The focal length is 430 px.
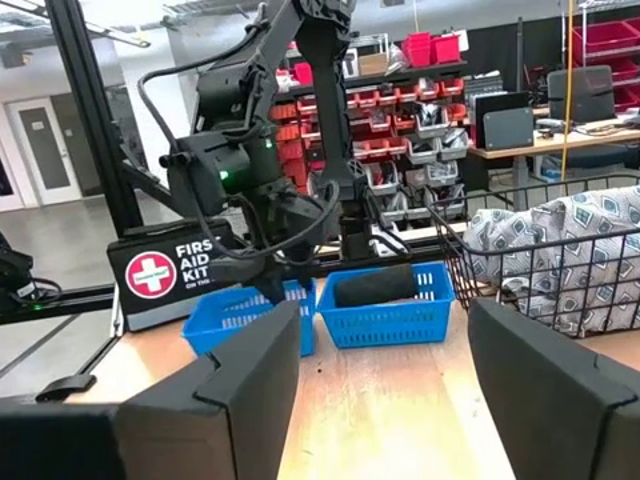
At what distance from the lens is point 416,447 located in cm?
33.9

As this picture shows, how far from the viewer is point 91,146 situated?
0.650 metres

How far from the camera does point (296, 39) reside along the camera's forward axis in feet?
1.983

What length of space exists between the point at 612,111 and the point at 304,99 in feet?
6.675

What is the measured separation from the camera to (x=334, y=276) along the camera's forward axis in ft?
1.856

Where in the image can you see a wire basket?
(607, 268)

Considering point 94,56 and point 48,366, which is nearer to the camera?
point 94,56

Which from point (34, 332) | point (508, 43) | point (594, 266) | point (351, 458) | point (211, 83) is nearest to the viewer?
point (351, 458)

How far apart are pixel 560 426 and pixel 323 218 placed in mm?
401

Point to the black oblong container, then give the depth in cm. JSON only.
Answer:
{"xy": [380, 283], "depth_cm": 54.8}

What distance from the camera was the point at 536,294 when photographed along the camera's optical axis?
43.2cm

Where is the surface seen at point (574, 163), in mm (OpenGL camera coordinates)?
(1485, 448, -2441)

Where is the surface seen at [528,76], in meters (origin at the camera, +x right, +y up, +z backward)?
(1.879, 1.470, -3.785)

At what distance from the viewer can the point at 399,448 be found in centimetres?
34.1

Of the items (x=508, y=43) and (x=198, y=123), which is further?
(x=508, y=43)

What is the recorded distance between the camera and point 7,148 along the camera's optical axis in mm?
4657

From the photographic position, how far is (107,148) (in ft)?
2.158

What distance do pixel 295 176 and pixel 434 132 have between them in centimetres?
82.6

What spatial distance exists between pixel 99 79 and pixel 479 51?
397.4 centimetres
